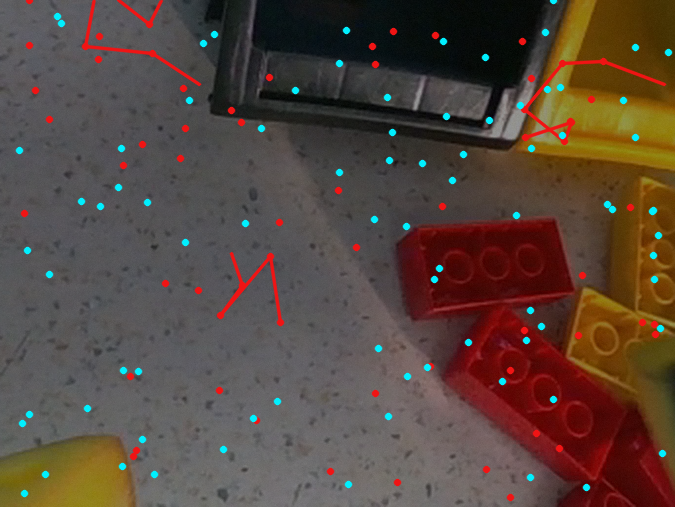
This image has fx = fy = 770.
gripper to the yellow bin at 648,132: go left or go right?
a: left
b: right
b

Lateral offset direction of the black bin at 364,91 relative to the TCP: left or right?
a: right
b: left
b

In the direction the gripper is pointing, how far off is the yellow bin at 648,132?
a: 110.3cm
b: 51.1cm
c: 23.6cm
c

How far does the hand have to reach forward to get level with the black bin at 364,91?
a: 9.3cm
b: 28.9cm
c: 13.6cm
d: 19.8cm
d

